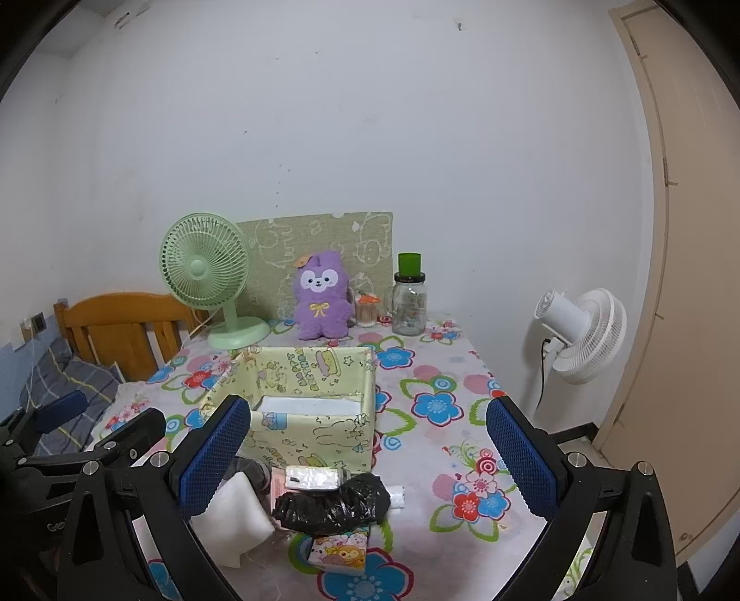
Q: What depth would a depth sensor at the camera report for the white floor fan at x=582, y=333?
[a] 107.6 centimetres [b] 60.6 centimetres
A: [b] 60.6 centimetres
Q: How far is the crumpled black plastic bag at x=333, y=501 from where the picture was taken?
[a] 31.2 centimetres [b] 15.2 centimetres [c] 21.8 centimetres [d] 10.6 centimetres
A: [c] 21.8 centimetres
Q: The cartoon tissue pack at x=340, y=550 is how far from the camera?
[a] 27.5 centimetres [b] 19.0 centimetres
A: [b] 19.0 centimetres
